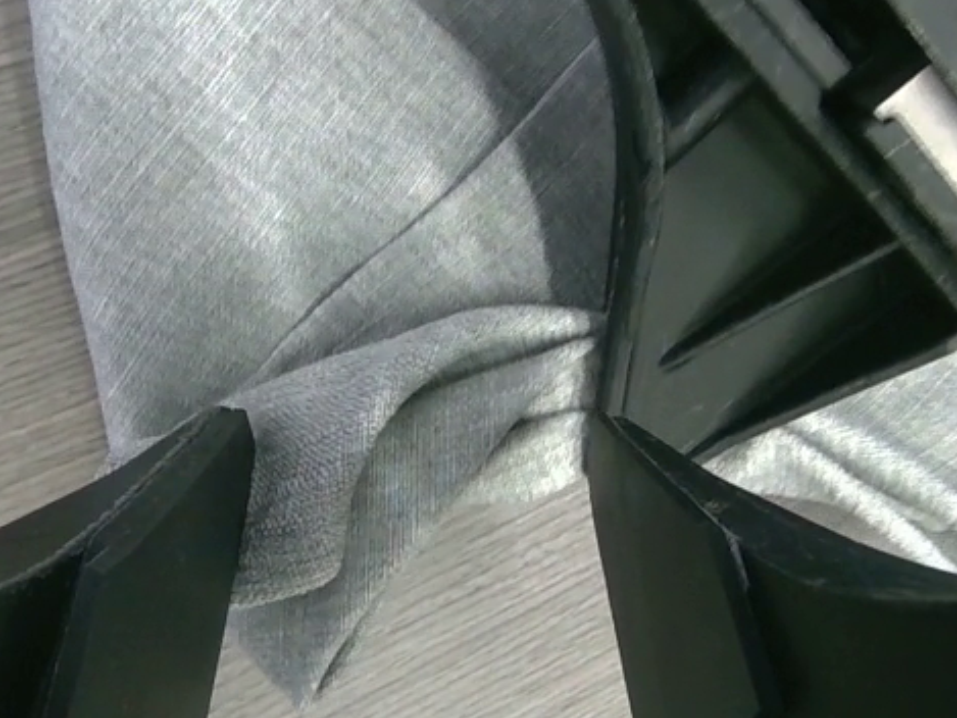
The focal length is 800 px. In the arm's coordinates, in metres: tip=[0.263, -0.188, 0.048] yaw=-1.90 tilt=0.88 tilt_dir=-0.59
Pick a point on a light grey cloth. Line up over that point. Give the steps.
Light grey cloth: pixel (323, 100)
Spot straight below the gripper: (396, 421)
Error right in the image ≈ -0.013 m
Error up in the image ≈ 0.068 m
Image right, in the arm's axes = (cos(yaw), sin(yaw)) = (cos(-1.90), sin(-1.90)) = (-0.323, -0.946)
Image up, in the arm's axes = (-sin(yaw), cos(yaw)) = (0.946, -0.323)
Move = error right × image right + error up × image up = -0.013 × (-0.323, -0.946) + 0.068 × (0.946, -0.323) = (0.069, -0.010) m
Target = tip + move = (0.263, -0.188) + (0.069, -0.010) = (0.332, -0.198) m
Distance to move = √(0.069² + (-0.010)²) = 0.070 m
Lined up already (within 0.02 m)? 0.070 ≥ 0.02, so no
